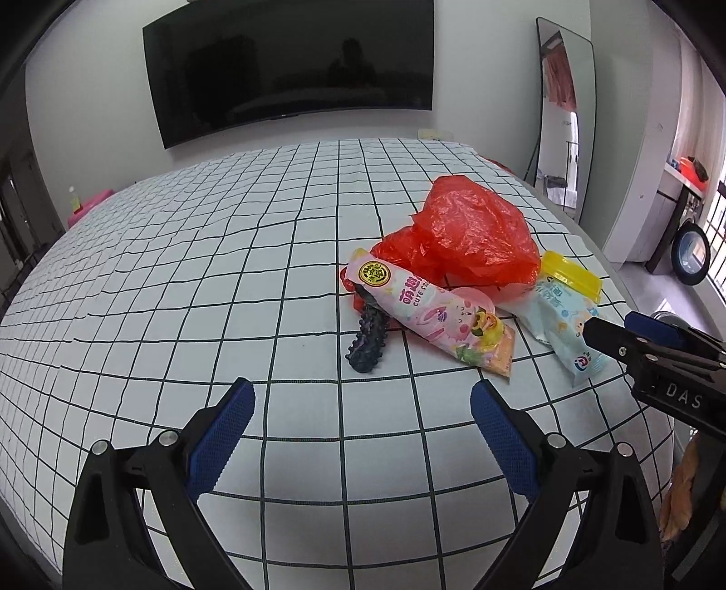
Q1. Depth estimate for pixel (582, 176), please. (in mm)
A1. About 1134 mm from the camera.

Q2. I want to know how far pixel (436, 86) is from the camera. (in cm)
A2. I'd estimate 101.6 cm.

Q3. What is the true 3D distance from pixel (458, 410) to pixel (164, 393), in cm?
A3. Close to 20.9 cm.

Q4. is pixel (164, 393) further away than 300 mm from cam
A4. No

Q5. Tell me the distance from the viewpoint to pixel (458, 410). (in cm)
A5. Looks like 15.6 cm.

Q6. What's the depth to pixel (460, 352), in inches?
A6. Its depth is about 6.8 in.

